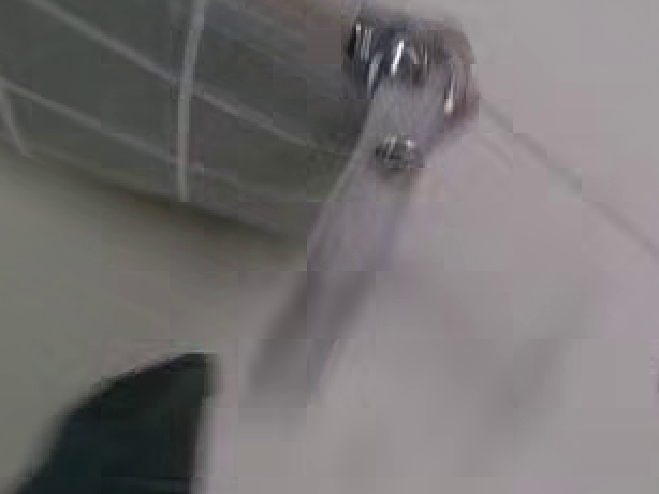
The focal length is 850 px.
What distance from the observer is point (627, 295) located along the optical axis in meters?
0.26

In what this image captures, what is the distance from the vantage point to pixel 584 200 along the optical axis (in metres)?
0.28

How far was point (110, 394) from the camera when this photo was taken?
8.6 cm

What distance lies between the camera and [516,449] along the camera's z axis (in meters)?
0.21

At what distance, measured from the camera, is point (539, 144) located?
29.1 cm

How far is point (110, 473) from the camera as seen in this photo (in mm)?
70
